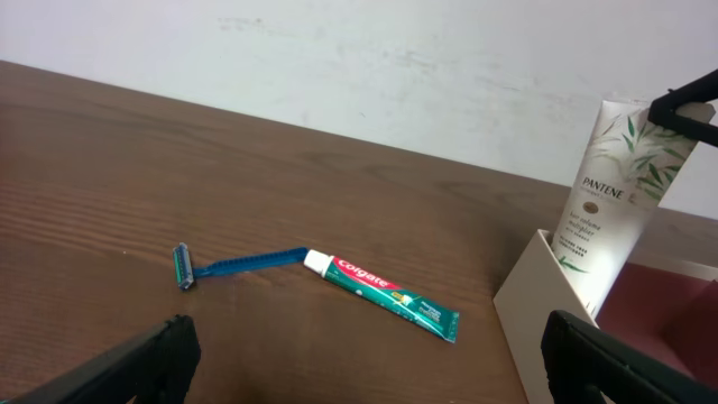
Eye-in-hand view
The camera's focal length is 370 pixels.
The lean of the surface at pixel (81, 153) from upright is 90°.
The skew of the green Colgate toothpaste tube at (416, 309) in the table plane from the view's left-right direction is 17°.
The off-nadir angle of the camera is 58°.
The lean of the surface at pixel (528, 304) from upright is 1°.
